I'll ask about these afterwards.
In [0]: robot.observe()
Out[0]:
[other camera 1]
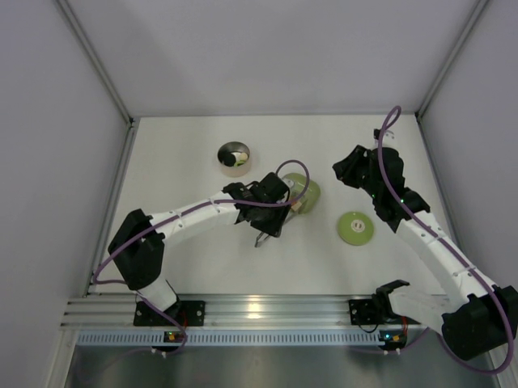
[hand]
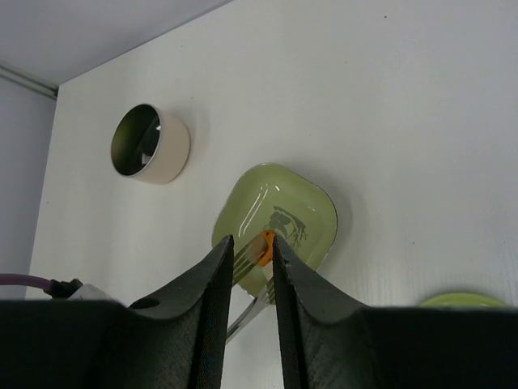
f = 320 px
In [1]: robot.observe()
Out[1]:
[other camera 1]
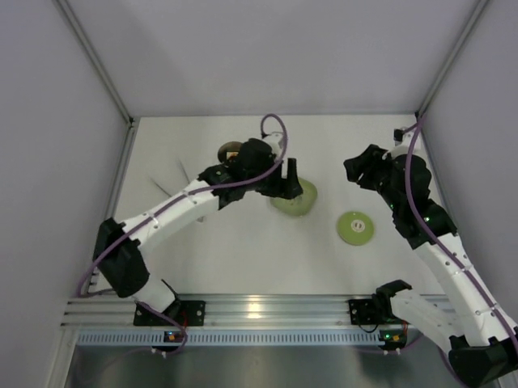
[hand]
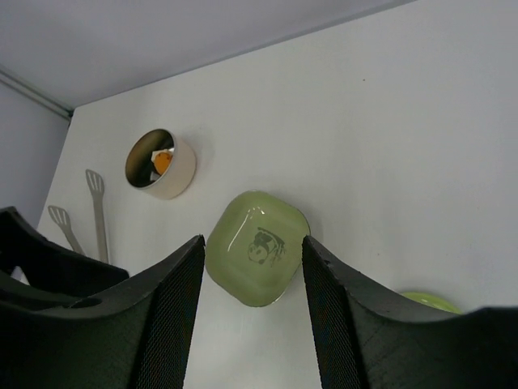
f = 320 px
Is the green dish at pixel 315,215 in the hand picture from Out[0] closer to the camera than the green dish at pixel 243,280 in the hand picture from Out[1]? Yes.
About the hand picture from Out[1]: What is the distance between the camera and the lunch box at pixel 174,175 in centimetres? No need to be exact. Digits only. 53
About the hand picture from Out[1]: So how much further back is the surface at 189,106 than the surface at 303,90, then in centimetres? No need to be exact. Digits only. 12
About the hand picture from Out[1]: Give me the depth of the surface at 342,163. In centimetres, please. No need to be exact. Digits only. 45
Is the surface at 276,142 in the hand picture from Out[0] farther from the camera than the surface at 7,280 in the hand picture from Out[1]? Yes.
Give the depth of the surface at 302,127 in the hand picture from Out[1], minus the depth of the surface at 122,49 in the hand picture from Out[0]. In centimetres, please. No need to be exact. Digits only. -16
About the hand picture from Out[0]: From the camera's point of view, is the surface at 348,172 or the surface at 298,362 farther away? surface at 348,172
